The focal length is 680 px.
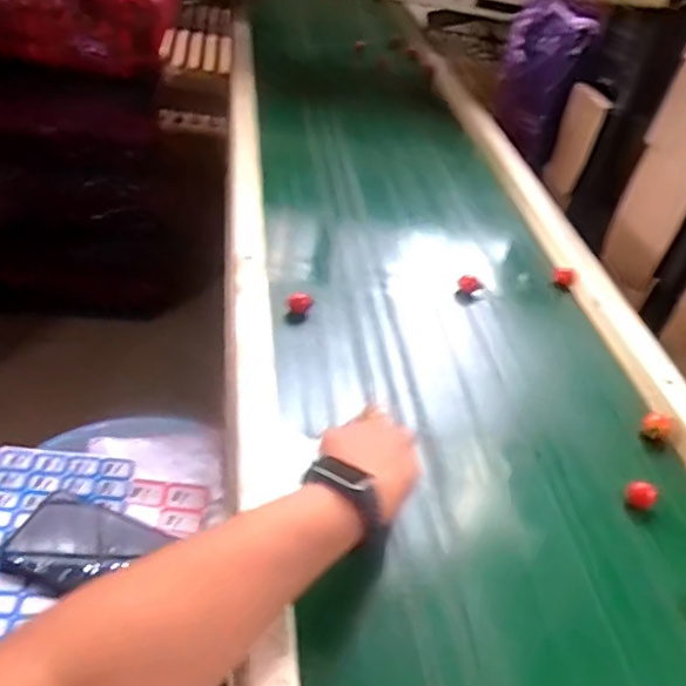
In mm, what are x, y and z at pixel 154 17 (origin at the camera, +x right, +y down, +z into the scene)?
(-285, -493, 1041)

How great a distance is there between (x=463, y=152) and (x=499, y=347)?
43.4 centimetres

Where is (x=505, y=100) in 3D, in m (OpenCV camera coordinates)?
(0.320, -0.477, 1.348)

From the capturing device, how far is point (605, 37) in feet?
3.591

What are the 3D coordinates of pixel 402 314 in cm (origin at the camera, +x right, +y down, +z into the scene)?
(6.5, -3.1, 74.4)

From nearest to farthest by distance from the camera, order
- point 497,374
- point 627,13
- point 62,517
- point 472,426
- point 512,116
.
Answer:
1. point 62,517
2. point 472,426
3. point 497,374
4. point 627,13
5. point 512,116

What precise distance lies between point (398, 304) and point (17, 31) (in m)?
0.718

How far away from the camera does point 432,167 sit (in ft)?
3.315

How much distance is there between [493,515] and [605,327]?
1.117 ft

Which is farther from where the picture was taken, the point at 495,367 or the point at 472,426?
the point at 495,367

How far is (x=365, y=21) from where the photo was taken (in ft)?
4.878

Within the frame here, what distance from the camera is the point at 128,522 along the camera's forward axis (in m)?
0.573

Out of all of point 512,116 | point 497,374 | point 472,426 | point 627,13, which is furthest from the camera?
point 512,116

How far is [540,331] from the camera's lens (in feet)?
2.580

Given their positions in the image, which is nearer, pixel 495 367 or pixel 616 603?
pixel 616 603

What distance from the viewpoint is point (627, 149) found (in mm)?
1035

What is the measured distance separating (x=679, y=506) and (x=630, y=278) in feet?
1.638

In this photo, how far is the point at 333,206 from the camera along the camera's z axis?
912mm

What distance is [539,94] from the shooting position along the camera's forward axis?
1.224 meters

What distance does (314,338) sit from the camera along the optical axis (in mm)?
701

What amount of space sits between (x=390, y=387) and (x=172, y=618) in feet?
1.163

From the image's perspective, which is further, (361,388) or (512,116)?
(512,116)

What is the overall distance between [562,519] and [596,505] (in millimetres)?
42
